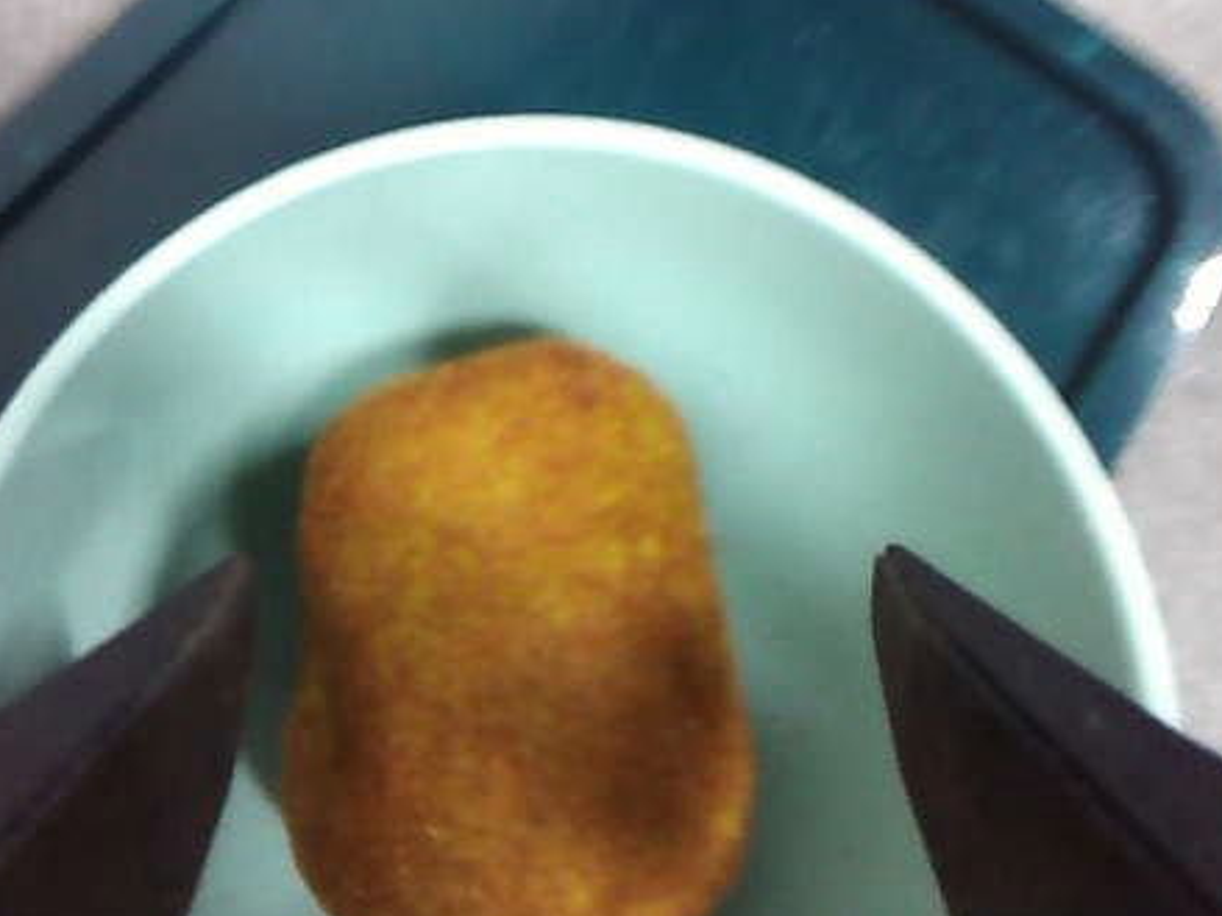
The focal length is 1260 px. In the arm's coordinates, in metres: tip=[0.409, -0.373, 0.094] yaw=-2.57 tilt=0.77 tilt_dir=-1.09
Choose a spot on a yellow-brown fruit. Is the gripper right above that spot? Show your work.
Yellow-brown fruit: pixel (516, 641)
Where the gripper would land: (568, 614)
Offset right in the picture ≈ -0.006 m
Offset up in the picture ≈ -0.002 m
Picture right, in the arm's axes = (cos(yaw), sin(yaw)) = (cos(-2.57), sin(-2.57)) = (-0.841, -0.541)
Picture up, in the arm's axes = (-sin(yaw), cos(yaw)) = (0.541, -0.841)
Move = offset right × picture right + offset up × picture up = -0.006 × (-0.841, -0.541) + (-0.002) × (0.541, -0.841) = (0.004, 0.005) m
New position = tip + move = (0.409, -0.373) + (0.004, 0.005) = (0.413, -0.368) m
Length of the move = √(0.004² + 0.005²) = 0.006 m
Lined up (within 0.02 m)? 0.006 < 0.02, so yes
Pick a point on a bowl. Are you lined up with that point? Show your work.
Bowl: pixel (914, 341)
Where the gripper would land: (568, 614)
Offset right in the picture ≈ 0.040 m
Offset up in the picture ≈ 0.031 m
Picture right, in the arm's axes = (cos(yaw), sin(yaw)) = (cos(-2.57), sin(-2.57)) = (-0.841, -0.541)
Picture up, in the arm's axes = (-sin(yaw), cos(yaw)) = (0.541, -0.841)
Move = offset right × picture right + offset up × picture up = 0.040 × (-0.841, -0.541) + 0.031 × (0.541, -0.841) = (-0.017, -0.048) m
New position = tip + move = (0.409, -0.373) + (-0.017, -0.048) = (0.392, -0.421) m
Length of the move = √((-0.017)² + (-0.048)²) = 0.051 m
Lined up (within 0.02 m)? 0.051 ≥ 0.02, so no
